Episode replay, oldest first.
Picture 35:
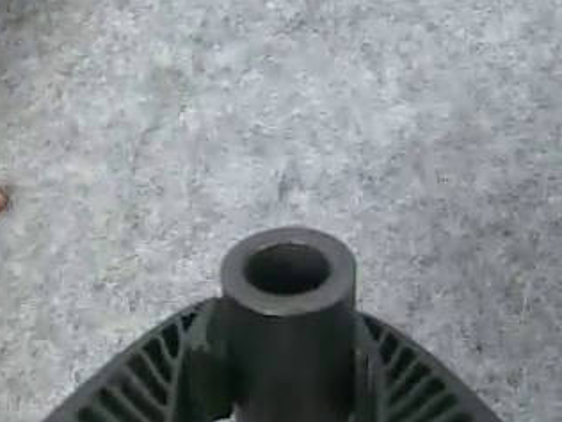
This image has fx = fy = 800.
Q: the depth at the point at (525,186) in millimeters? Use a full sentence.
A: Measured from the camera, the point at (525,186) is 253 millimeters away.
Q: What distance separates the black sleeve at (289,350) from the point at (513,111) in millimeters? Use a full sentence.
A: The Euclidean distance from the black sleeve at (289,350) to the point at (513,111) measures 178 millimeters.
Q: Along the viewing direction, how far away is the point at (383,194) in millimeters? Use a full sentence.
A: From the lens, the point at (383,194) is about 262 millimeters away.
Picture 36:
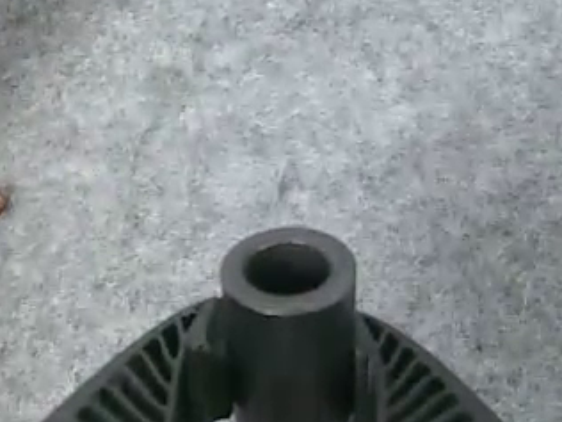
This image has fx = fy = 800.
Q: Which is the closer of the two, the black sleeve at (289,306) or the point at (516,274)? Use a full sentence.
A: From the camera's viewpoint, the closer of the black sleeve at (289,306) and the point at (516,274) is the black sleeve at (289,306).
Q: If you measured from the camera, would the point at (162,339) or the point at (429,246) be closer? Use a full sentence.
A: Of the two, the point at (162,339) and the point at (429,246), the one nearest the camera is the point at (162,339).
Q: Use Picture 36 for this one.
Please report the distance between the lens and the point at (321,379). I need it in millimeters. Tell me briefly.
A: The depth of the point at (321,379) is 118 millimeters.
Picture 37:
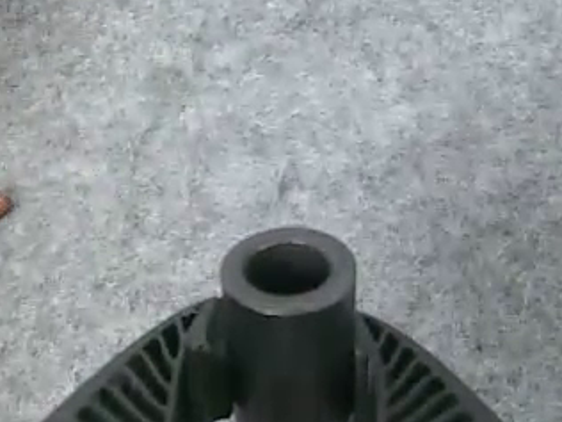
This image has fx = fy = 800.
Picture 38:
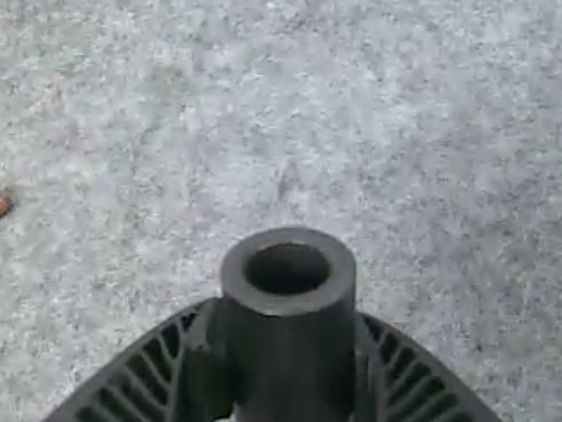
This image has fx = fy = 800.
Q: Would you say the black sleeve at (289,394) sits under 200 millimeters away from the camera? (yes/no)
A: yes
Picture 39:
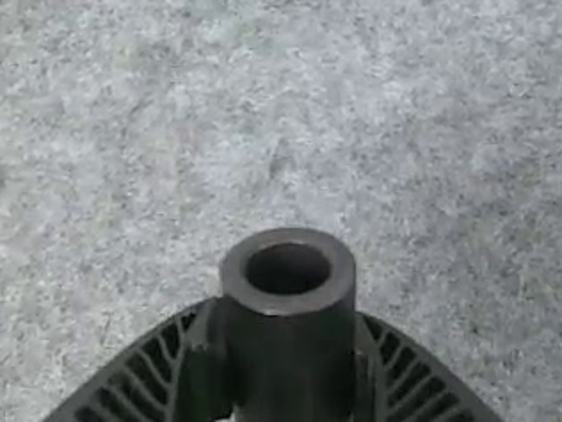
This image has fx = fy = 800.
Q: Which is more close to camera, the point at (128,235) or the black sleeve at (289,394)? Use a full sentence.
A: Looking at the point at (128,235) and the black sleeve at (289,394), the camera sits closer to the black sleeve at (289,394).
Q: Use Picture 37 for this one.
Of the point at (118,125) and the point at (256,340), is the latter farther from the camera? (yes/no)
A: no
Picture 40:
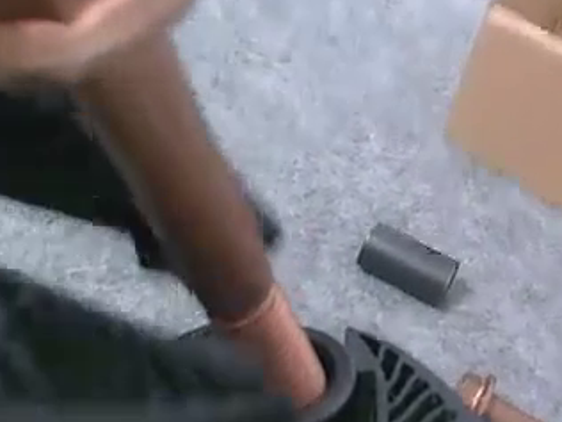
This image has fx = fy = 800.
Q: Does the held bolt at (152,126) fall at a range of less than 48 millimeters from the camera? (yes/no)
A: no
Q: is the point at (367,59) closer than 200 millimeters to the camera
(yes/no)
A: no
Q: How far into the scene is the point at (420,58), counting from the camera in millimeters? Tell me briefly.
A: The depth of the point at (420,58) is 391 millimeters.
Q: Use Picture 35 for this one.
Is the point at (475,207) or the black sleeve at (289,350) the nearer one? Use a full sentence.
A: Of the point at (475,207) and the black sleeve at (289,350), the camera is closer to the black sleeve at (289,350).
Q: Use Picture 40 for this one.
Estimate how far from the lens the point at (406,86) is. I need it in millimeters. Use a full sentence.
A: Seen from the camera, the point at (406,86) lies at a depth of 374 millimeters.
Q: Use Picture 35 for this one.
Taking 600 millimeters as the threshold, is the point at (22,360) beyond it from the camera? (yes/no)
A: no
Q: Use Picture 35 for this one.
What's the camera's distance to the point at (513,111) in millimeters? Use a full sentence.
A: The distance from the camera to the point at (513,111) is 265 millimeters.
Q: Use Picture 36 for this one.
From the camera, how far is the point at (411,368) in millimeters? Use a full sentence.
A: Measured from the camera, the point at (411,368) is 113 millimeters away.
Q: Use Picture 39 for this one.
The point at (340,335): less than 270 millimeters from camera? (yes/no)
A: yes
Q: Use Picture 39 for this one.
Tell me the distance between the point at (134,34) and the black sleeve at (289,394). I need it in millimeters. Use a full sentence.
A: Going straight from the point at (134,34) to the black sleeve at (289,394) covers 208 millimeters.
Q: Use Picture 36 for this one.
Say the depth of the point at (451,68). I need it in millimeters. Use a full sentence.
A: Seen from the camera, the point at (451,68) lies at a depth of 277 millimeters.
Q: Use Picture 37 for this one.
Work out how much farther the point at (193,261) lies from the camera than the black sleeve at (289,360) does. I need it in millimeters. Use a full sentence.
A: The depth gap between the black sleeve at (289,360) and the farther point at (193,261) is 151 millimeters.
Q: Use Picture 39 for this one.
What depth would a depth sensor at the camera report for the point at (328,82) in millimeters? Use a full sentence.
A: The distance between the camera and the point at (328,82) comes out to 273 millimeters.
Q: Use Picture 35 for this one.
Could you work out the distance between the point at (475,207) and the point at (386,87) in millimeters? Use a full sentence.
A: The distance from the point at (475,207) to the point at (386,87) is 55 millimeters.
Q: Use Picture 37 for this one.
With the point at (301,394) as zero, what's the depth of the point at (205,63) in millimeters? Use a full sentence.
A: The camera's distance to the point at (205,63) is greater than its distance to the point at (301,394) by 181 millimeters.
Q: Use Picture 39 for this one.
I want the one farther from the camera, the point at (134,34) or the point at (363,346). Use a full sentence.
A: Of the point at (134,34) and the point at (363,346), the one farther from the camera is the point at (134,34).
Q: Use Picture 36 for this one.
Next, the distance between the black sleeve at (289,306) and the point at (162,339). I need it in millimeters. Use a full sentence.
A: As the crow flies, the black sleeve at (289,306) to the point at (162,339) is 21 millimeters.
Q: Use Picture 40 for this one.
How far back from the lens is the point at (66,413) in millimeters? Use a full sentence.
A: Along the camera's viewing axis, the point at (66,413) is 75 millimeters out.
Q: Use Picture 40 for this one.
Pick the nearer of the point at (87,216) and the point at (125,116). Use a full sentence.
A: Of the point at (87,216) and the point at (125,116), nearest the camera position is the point at (125,116).
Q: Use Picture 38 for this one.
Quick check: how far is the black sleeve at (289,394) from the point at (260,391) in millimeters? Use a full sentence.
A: As the crow flies, the black sleeve at (289,394) to the point at (260,391) is 4 millimeters.
